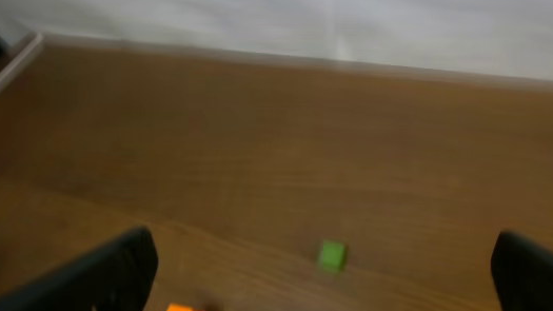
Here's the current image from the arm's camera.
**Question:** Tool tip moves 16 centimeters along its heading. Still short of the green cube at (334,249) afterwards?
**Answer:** Yes

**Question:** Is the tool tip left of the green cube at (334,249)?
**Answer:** Yes

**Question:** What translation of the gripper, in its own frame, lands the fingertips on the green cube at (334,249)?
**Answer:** 1.1 centimeters to the right / 23.9 centimeters down / 23.1 centimeters forward

